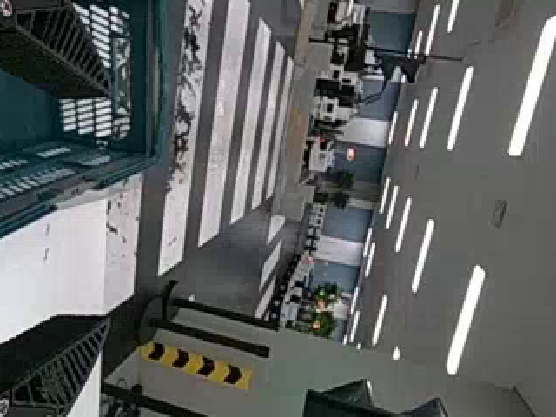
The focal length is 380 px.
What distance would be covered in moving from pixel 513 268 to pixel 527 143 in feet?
3.87

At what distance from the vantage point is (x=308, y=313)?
34.994 ft

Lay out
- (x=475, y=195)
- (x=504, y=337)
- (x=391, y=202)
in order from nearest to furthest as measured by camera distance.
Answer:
(x=504, y=337)
(x=475, y=195)
(x=391, y=202)

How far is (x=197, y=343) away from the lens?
2.69 m

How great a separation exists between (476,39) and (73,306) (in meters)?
6.77

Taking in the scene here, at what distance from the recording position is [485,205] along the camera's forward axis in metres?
4.26

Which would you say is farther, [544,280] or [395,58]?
[395,58]

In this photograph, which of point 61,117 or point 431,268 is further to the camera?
point 431,268

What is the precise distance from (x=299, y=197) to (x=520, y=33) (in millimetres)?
3859

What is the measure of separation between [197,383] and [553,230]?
281.5 centimetres

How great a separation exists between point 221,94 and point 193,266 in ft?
5.00

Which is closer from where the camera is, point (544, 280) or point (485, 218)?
point (544, 280)

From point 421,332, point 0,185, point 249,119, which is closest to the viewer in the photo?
point 0,185

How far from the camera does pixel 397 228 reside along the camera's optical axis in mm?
9270

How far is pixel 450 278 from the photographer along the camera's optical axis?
4.88 m

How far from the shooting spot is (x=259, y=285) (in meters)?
7.02

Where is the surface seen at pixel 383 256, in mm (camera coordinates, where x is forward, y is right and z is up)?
(10047, 2718, -1247)

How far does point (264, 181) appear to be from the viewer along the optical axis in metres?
5.72

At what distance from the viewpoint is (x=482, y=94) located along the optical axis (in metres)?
5.12

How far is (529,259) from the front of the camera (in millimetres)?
3141

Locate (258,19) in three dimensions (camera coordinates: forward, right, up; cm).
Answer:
(375.7, -20.6, 189.8)

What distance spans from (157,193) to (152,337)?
105.8 cm

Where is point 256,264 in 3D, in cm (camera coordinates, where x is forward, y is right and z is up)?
(637.8, -37.9, -95.5)
